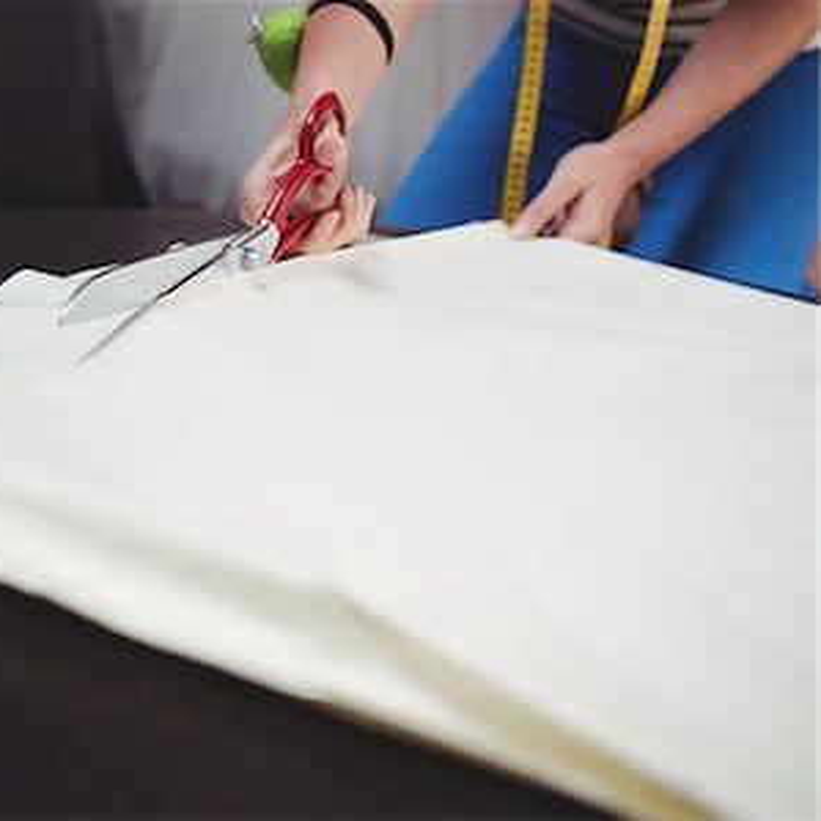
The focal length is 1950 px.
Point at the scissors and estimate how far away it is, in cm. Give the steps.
Location: (215, 251)
Opposite edges: (59, 322), (344, 130)
Apparent span = √((344 - 59)² + (322 - 130)²) = 344 px
Physical span ≈ 19.1 cm
Distance = focal length · physical span / apparent span = 1950 · 19.1 / 344 = 108.3 cm
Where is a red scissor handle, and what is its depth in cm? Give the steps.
Location: (303, 177)
Opposite edges: (275, 259), (330, 91)
Apparent span = √((330 - 275)² + (259 - 91)²) = 177 px
Physical span ≈ 11.0 cm
Distance = focal length · physical span / apparent span = 1950 · 11.0 / 177 = 121.2 cm
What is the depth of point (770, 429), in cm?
97.0
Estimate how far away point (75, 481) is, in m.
0.875
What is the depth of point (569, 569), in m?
0.843
